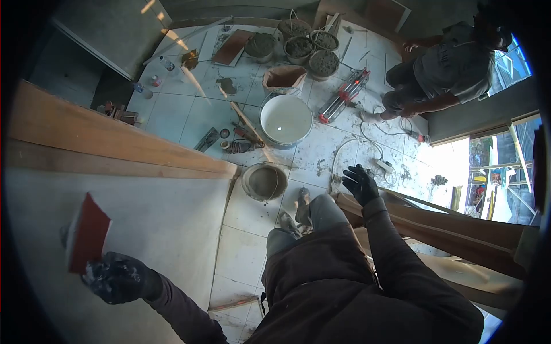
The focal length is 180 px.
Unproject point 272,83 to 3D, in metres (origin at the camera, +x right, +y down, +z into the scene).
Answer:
(-0.028, -0.551, 1.035)

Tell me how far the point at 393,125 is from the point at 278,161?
1158 mm

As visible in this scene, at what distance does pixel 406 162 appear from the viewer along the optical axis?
4.356 ft

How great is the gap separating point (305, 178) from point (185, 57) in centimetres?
175.2

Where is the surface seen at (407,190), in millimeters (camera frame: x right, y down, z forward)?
(1211, 191, 1311)

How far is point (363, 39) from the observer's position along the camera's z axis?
1.434m

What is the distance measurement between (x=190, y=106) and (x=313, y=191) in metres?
1.309

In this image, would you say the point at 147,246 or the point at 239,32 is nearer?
the point at 147,246

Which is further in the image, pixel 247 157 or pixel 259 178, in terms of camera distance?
pixel 247 157

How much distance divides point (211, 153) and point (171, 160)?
0.982 m

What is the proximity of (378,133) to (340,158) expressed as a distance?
1.520 feet

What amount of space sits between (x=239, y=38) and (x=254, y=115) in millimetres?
928

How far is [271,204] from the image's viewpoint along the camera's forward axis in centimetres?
134.3

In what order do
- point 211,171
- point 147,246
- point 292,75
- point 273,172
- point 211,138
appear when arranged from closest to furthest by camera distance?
point 147,246
point 211,171
point 292,75
point 273,172
point 211,138

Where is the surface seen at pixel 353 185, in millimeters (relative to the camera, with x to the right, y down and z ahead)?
(273, 55, 591)

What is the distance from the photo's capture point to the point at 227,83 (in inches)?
55.06

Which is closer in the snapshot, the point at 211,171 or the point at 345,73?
the point at 211,171

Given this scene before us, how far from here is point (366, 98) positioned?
4.531ft

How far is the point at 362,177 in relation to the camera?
20.72 inches

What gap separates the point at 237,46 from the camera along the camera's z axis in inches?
55.30

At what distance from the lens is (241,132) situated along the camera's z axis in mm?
1357

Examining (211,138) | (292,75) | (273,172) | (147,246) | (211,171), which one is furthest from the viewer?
(211,138)

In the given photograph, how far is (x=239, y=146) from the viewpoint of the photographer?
4.279 feet
